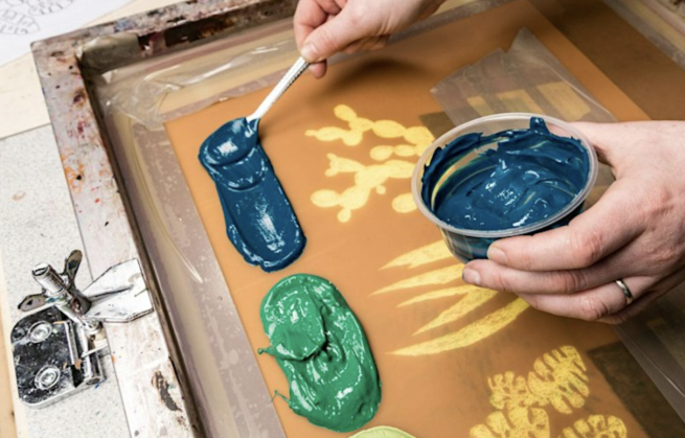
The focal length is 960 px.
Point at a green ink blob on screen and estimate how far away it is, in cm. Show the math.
Position in the image: (320, 353)
Edges: (287, 278), (356, 429)
Size in the image = sqrt((356 - 287)^2 + (429 - 278)^2) = 166 px
Physical size ≈ 10.6 cm
Depth = focal length * physical size / size in the image = 960 * 10.6 / 166 = 61.3 cm
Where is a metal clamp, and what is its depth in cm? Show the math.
Position in the image: (71, 328)
Edges: (19, 397), (134, 259)
Size in the image = sqrt((134 - 19)^2 + (397 - 259)^2) = 180 px
Physical size ≈ 11.7 cm
Depth = focal length * physical size / size in the image = 960 * 11.7 / 180 = 62.4 cm
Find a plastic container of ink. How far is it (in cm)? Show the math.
Position in the image: (460, 161)
Edges: (414, 201), (594, 153)
Size in the image = sqrt((594 - 414)^2 + (201 - 153)^2) = 186 px
Physical size ≈ 11.6 cm
Depth = focal length * physical size / size in the image = 960 * 11.6 / 186 = 59.9 cm
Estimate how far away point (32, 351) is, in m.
0.628
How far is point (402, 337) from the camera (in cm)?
62.7
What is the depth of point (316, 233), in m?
0.673
